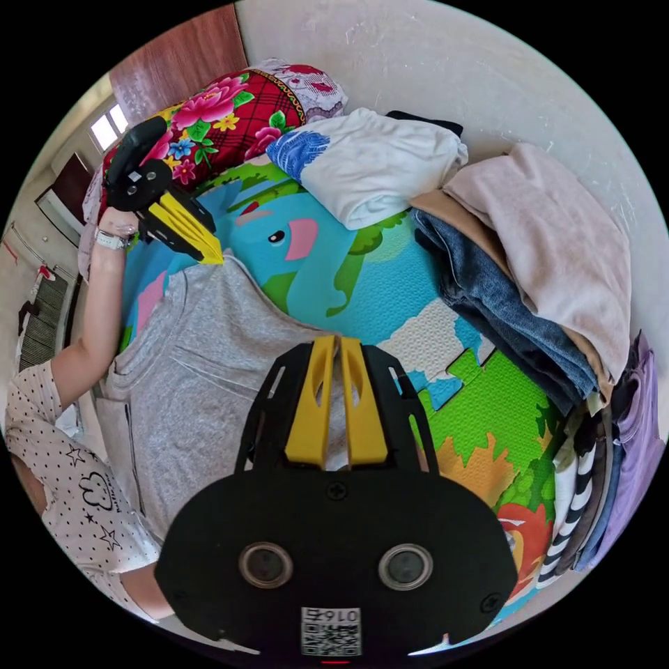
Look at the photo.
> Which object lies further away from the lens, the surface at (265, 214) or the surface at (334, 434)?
the surface at (265, 214)
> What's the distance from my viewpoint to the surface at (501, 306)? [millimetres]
about 151 millimetres
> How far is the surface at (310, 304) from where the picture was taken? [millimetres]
about 243 millimetres
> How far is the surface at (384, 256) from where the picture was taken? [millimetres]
about 259 millimetres
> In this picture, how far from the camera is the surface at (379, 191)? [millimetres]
about 233 millimetres
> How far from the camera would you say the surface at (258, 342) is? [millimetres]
about 224 millimetres
